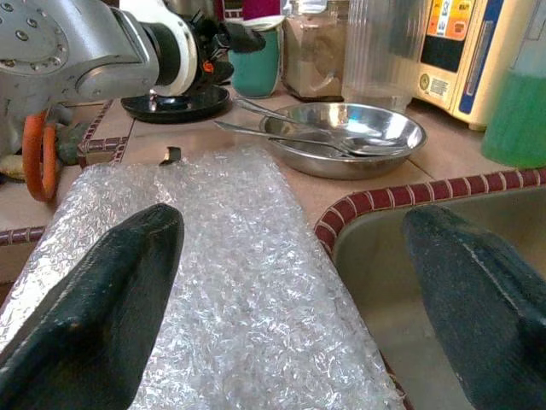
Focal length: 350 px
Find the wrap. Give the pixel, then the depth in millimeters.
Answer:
<231, 282>, 175 mm
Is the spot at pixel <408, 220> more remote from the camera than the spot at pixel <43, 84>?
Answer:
No
